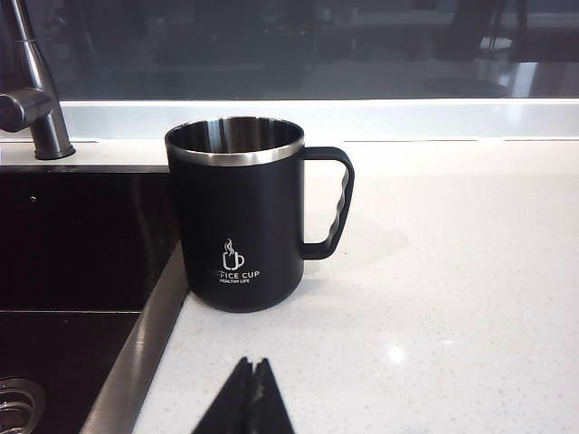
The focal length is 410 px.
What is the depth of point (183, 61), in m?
0.57
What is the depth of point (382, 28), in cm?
55.6
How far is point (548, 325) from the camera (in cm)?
25.6
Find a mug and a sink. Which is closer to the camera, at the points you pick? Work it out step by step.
Mug: pixel (238, 214), depth ≈ 23.0 cm
Sink: pixel (72, 240), depth ≈ 50.2 cm
Comparison: 23.0 < 50.2
Closer to the camera: mug
